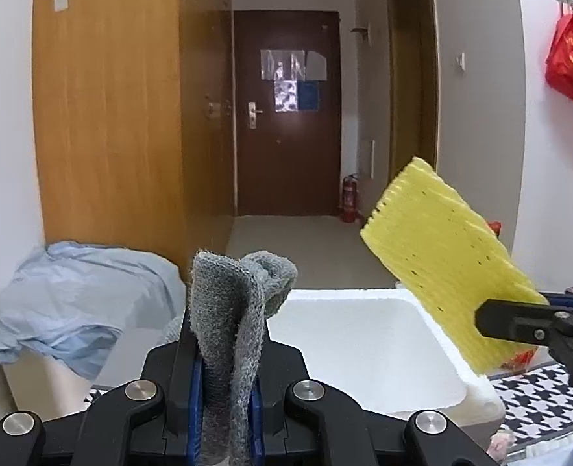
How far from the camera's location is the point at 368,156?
351.3 cm

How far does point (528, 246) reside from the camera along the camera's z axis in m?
1.41

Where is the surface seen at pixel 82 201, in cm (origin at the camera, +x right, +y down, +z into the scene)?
(-76.6, -11.3, 136.3)

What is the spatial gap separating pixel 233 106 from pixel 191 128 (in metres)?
2.32

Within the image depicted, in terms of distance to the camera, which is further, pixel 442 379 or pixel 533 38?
pixel 533 38

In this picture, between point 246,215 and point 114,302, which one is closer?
point 114,302

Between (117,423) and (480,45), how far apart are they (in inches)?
75.48

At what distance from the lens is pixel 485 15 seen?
4.623 feet

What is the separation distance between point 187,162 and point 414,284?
1352 mm

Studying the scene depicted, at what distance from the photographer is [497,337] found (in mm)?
174

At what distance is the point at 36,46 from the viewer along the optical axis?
1166 mm

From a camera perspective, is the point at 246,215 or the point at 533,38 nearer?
the point at 533,38

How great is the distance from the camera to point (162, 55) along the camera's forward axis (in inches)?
48.43

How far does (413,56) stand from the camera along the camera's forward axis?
2.57 metres

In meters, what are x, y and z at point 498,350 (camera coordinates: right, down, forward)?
(0.113, 0.062, 0.183)

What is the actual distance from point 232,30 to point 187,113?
2.59 meters

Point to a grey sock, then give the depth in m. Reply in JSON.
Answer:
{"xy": [238, 342], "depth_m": 0.095}

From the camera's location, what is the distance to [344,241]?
3.32 m
